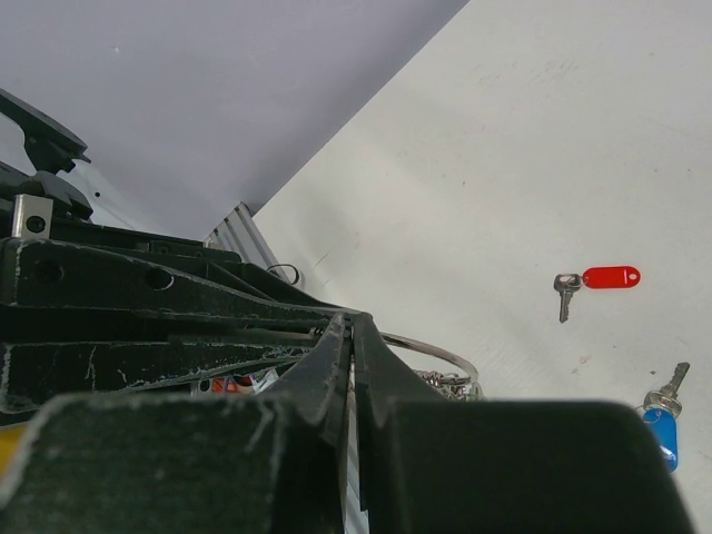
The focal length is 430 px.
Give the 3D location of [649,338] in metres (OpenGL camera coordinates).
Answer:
(0.257, -0.060, -0.378)

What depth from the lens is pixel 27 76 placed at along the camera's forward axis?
0.58 m

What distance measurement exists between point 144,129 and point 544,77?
60.1 centimetres

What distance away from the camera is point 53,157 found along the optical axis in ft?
1.46

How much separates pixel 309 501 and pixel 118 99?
74.4cm

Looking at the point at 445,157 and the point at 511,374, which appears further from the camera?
the point at 445,157

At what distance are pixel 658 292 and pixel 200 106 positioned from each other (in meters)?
0.68

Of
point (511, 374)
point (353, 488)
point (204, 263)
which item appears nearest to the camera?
point (353, 488)

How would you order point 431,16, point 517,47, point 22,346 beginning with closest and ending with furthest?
point 22,346 < point 517,47 < point 431,16

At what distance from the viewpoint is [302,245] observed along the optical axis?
0.68 meters

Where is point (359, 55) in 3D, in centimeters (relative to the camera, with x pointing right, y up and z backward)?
(0.4, 38.8, -77.7)

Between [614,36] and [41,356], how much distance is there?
679mm

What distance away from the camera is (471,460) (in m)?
0.03

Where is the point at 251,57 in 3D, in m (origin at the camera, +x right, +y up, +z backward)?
(-0.171, 0.344, -0.694)

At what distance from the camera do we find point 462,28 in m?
0.72

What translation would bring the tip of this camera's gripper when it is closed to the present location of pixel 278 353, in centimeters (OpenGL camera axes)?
(-2.8, -1.3, -1.0)

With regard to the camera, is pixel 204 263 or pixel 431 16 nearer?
pixel 204 263

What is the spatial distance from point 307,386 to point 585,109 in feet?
1.86

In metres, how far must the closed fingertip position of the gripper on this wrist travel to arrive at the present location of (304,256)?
0.53

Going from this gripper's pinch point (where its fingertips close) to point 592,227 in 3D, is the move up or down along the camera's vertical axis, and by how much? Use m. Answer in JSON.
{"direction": "up", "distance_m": 0.062}

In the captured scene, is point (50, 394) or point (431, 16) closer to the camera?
point (50, 394)

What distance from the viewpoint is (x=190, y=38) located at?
2.095 ft

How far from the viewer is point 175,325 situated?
0.15m

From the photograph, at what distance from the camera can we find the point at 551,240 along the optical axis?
0.47 meters

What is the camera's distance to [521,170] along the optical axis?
530 mm

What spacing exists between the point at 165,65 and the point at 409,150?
0.39 m

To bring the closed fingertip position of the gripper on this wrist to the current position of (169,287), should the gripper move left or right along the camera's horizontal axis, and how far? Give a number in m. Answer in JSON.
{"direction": "left", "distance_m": 0.065}
